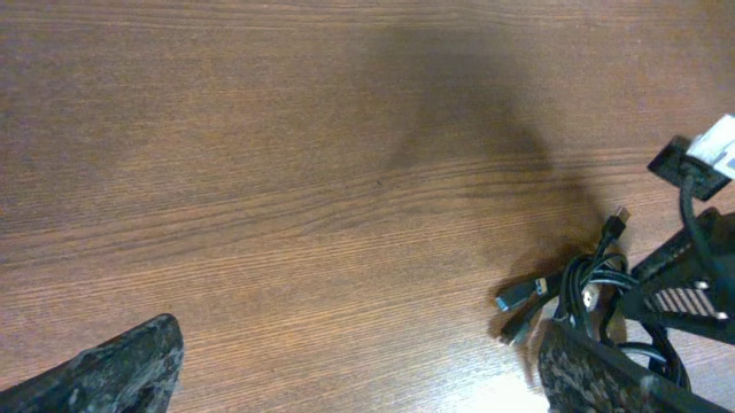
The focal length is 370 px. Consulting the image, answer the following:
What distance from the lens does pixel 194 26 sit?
0.940ft

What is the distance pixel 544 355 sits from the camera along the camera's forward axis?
3.73 inches

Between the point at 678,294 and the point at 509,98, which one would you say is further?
the point at 509,98

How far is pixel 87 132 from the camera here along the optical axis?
0.827ft

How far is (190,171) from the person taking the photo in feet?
0.863

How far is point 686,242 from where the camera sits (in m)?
0.279

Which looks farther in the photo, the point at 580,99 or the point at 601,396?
the point at 580,99

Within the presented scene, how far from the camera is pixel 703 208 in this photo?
1.247ft

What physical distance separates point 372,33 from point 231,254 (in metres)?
0.220

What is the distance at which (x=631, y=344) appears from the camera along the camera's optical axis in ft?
0.995

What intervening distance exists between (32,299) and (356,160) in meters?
0.228

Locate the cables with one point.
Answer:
[586, 291]

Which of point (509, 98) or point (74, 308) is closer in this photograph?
point (74, 308)

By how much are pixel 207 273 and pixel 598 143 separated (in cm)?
36.9

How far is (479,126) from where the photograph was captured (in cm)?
33.2

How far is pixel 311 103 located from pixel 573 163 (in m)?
0.248

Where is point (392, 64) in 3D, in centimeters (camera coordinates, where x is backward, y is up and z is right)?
(-32.3, 12.4, 2.1)

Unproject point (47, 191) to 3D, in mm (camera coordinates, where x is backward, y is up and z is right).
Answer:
(-239, 10, -208)
